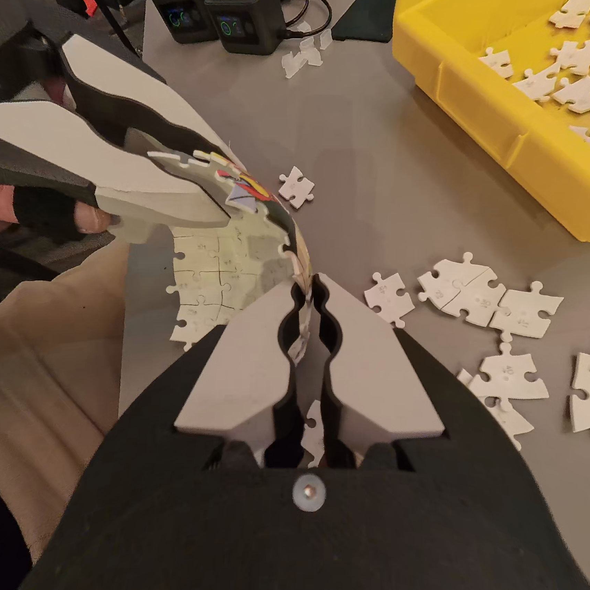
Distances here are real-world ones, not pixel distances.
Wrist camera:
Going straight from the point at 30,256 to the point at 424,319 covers 187.4 centimetres.
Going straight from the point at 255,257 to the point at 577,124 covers 23.9 centimetres.
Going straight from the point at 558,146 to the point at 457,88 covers 7.6 centimetres.
